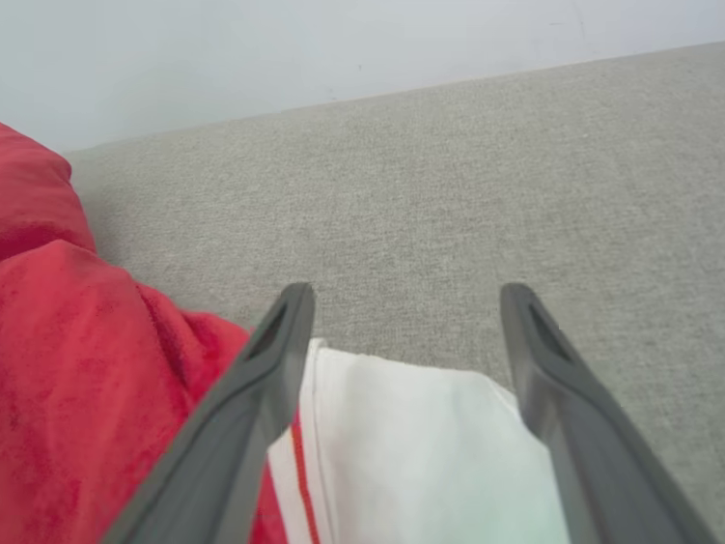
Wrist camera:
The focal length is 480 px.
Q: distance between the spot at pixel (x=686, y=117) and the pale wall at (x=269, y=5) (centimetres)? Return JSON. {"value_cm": 40.1}
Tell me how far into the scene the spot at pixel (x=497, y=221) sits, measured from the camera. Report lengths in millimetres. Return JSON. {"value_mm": 206}
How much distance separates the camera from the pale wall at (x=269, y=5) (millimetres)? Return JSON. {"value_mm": 474}
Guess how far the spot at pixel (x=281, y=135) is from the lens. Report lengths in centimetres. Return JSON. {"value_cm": 33.2}
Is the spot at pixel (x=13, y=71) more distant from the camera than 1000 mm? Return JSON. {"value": false}
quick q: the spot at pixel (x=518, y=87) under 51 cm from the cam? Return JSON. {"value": true}
